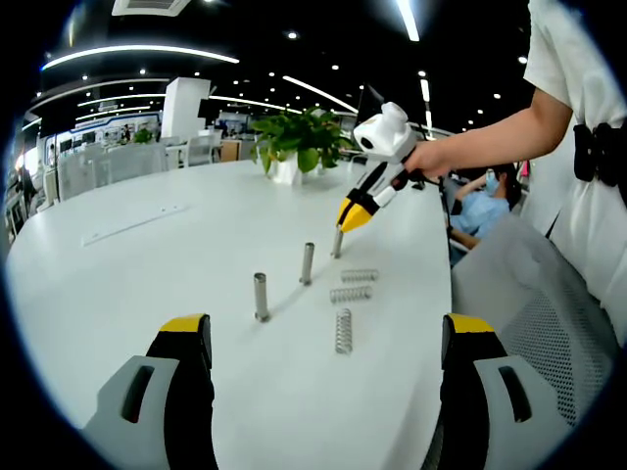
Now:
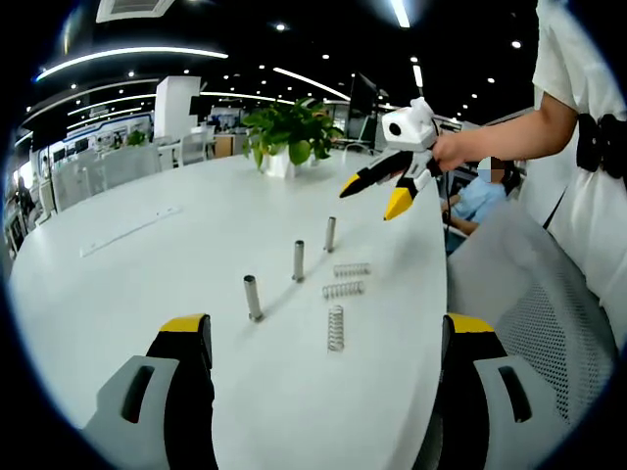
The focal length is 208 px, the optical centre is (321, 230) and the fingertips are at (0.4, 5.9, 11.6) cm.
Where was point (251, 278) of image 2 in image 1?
[261, 276]
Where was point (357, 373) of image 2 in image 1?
[363, 376]
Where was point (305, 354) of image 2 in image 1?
[311, 356]
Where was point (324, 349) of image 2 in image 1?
[331, 351]
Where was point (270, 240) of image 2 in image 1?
[277, 243]
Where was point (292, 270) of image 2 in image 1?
[300, 272]
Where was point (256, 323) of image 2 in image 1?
[262, 323]
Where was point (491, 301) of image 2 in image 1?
[495, 310]
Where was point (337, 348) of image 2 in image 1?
[344, 350]
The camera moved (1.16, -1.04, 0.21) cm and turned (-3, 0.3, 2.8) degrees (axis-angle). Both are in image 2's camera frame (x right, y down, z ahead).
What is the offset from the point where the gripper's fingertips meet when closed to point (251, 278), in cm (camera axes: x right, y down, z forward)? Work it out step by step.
Match in image 1: (261, 276)
Lens distortion: too large to triangulate
Estimated depth ≈ 18.2 cm
Right of the camera ≈ -6.5 cm
Down from the camera ≈ 4.5 cm
From the fingertips = (right, down, depth) - fingertips = (-6.5, 4.5, 18.2) - (0.4, 5.9, 11.6) = (-6.9, -1.4, 6.6) cm
Would closing now pinch that exact spot? no
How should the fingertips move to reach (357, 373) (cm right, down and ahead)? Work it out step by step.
Match in image 1: (363, 376)
Lens distortion: large, but it mostly cancels out here
Corrected for the turn = (363, 376) rotated by (3, -0.3, -2.8) degrees = (367, 358)
Shift in y = 358 - 373 = -15 px
Pixels from centre = 358 - 230 = 128 px
Depth = (focal length * move down - pixels from centre * move ahead) / shift = (208 * (-1.04) - 128 * 0.21) / (-15) = (-216.32 - 26.88) / (-15) = -243.2 / (-15) = 16.2 cm
Right of the camera ≈ 3.4 cm
Down from the camera ≈ 13.8 cm
From the fingertips = (right, down, depth) - fingertips = (3.4, 13.8, 16.2) - (0.4, 5.9, 11.6) = (3.0, 7.9, 4.6) cm
Would closing now pinch that exact spot? no
